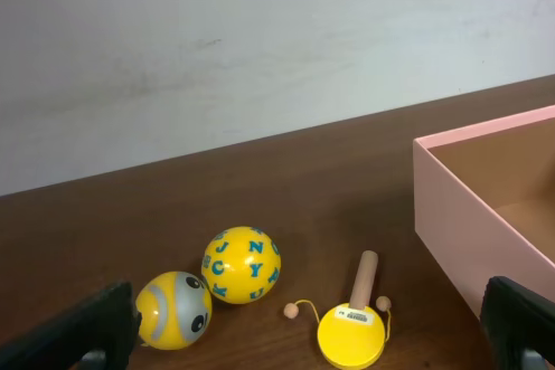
Which is closer to the gripper's jaws: the wooden handle, or the ball seen at (241,258)? Answer in a sentence. Of the wooden handle and the ball seen at (241,258), the one with less distance to the fingertips is the ball.
